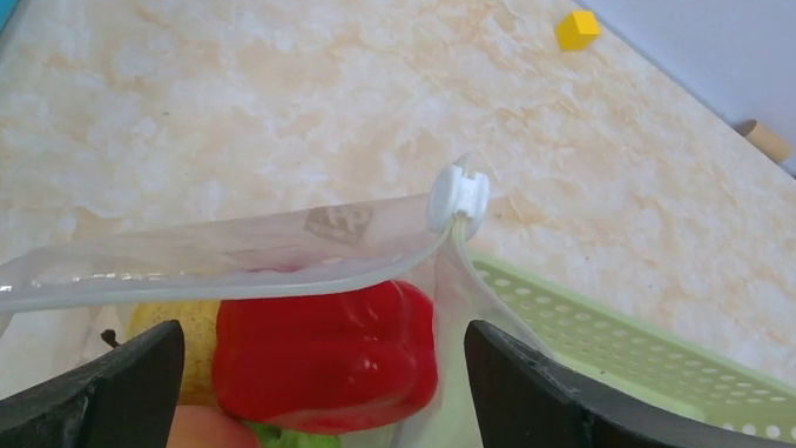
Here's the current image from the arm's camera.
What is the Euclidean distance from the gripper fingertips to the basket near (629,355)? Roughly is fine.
29 cm
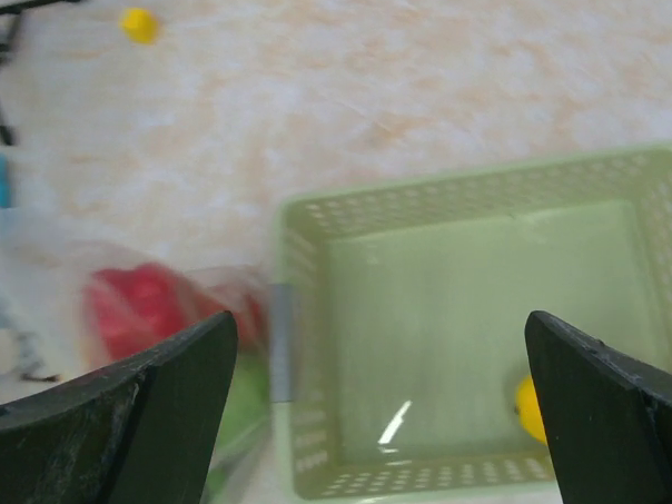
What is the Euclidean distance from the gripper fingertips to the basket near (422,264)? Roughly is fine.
26 cm
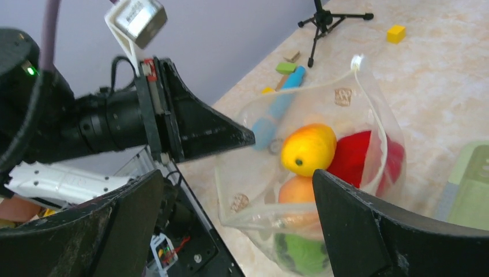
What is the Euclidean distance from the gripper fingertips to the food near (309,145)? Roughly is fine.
12 cm
